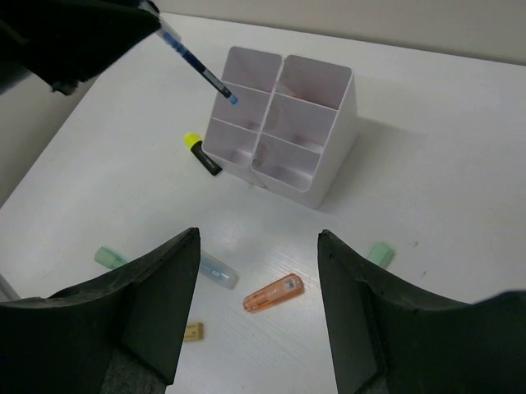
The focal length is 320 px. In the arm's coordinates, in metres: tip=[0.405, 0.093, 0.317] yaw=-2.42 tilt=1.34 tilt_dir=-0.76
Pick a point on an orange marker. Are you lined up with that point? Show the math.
Orange marker: at (274, 293)
Spot straight below the gripper: (345, 308)
Error right in the image ~ -0.090 m
Error up in the image ~ 0.020 m
Image right, in the arm's axes = (cos(yaw), sin(yaw)) = (cos(-2.42), sin(-2.42)) = (-0.751, -0.661)
Image up, in the arm's axes = (-sin(yaw), cos(yaw)) = (0.661, -0.751)
Move = error right * image right + error up * image up = -0.090 * (-0.751, -0.661) + 0.020 * (0.661, -0.751) = (0.081, 0.044) m
Goal = tip + move = (0.405, 0.093) + (0.081, 0.044) = (0.486, 0.137) m
Distance to move = sqrt(0.081**2 + 0.044**2) = 0.092 m
Lined up (within 0.02 m)? 0.092 >= 0.02, so no
